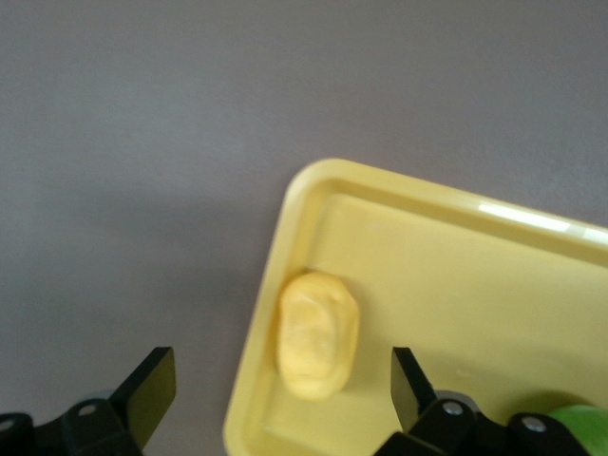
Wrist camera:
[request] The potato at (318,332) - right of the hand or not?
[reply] yes
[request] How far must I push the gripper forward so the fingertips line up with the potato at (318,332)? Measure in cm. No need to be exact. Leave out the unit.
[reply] 11
